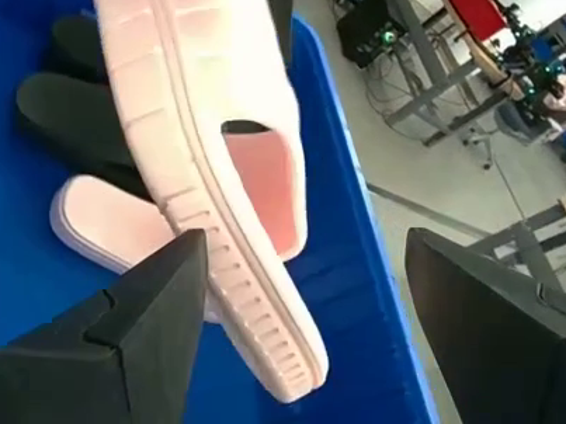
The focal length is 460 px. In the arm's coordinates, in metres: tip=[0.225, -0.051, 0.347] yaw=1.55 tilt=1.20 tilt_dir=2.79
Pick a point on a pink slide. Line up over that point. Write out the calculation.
Pink slide: at (194, 61)
Going straight down, the gripper lands: left of the image
Gap right in the image ≈ -0.032 m, after correcting for the viewing angle (in raw pixels, the point is right of the landing spot)
Gap up in the image ≈ 0.062 m
Image right, in the arm's axes = (cos(yaw), sin(yaw)) = (cos(1.55), sin(1.55)) = (0.021, 1.000)
Image up, in the arm's axes = (-sin(yaw), cos(yaw)) = (-1.000, 0.021)
Move = gap right × image right + gap up × image up = -0.032 × (0.021, 1.000) + 0.062 × (-1.000, 0.021) = (-0.063, -0.031) m
New position = tip + move = (0.225, -0.051) + (-0.063, -0.031) = (0.162, -0.082) m
Length of the move = √((-0.063)² + (-0.031)²) = 0.070 m
Lined up already (within 0.02 m)? 0.070 ≥ 0.02, so no
